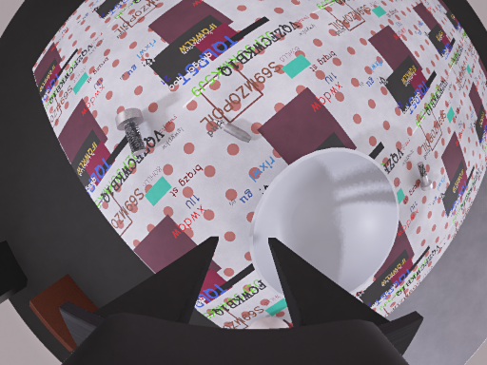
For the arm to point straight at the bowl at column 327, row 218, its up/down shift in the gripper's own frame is 0.4 inches up.
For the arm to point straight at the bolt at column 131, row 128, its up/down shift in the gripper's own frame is 4.0 inches up.
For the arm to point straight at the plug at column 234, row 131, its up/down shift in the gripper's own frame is 3.8 inches up.
